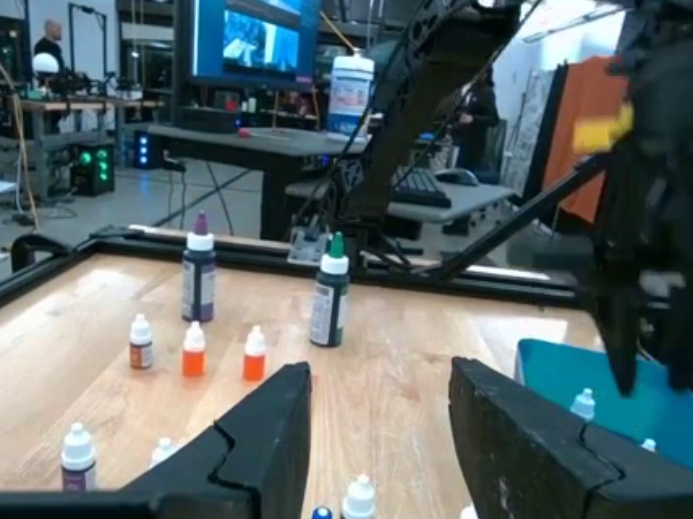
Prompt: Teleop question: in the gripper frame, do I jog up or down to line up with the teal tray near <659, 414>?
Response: down

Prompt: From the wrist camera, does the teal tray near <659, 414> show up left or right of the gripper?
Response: right

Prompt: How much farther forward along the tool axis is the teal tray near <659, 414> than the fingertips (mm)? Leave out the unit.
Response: 288

